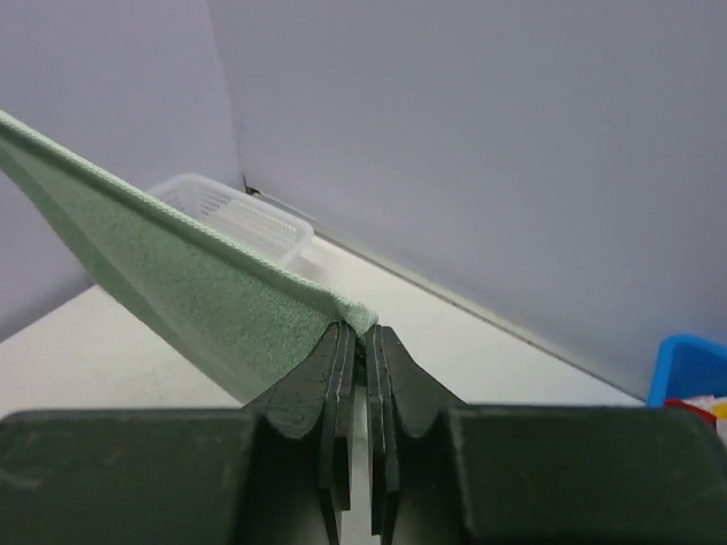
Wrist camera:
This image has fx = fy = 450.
Prompt: If I'm looking through this camera, how far away is point [305, 268]? Answer in cm. Format: JSON
Response: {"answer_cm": 88.7}

Prompt: Need depth of point [451, 311] from the camera. Answer in cm. Format: JSON
Response: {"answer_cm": 81.7}

Prompt: How far away from the viewer does point [526, 169] sit? Answer in cm. Format: JSON
Response: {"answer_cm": 62.9}

Prompt: Find the depth of point [326, 374]. Answer in cm. Format: JSON
Response: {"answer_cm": 9.4}

Prompt: Work out which of point [306, 244] and point [242, 120] is closer to the camera. Format: JSON
Response: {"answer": "point [306, 244]"}

Prompt: How far away does point [343, 52] sit from the point where this was shot? Answer in cm. Format: JSON
Response: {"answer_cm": 70.6}

